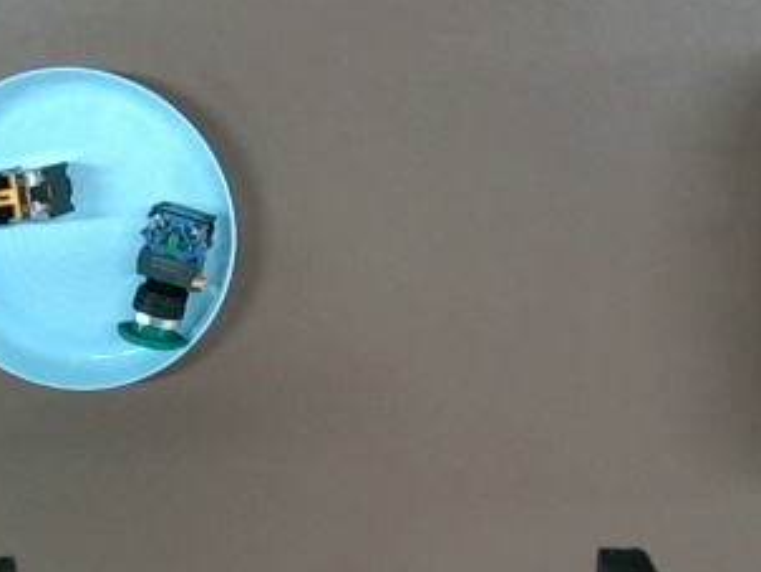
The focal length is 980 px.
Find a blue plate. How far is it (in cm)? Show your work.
Position in the image: (34, 293)
Opposite edges: (75, 69), (75, 389)
Apparent size = 389 - 69 = 320 px
True size ≈ 18.4 cm
Distance = focal length · true size / apparent size = 980 · 18.4 / 320 = 56.4 cm
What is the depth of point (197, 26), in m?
0.551
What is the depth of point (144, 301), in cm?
54.1
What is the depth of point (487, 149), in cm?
55.2
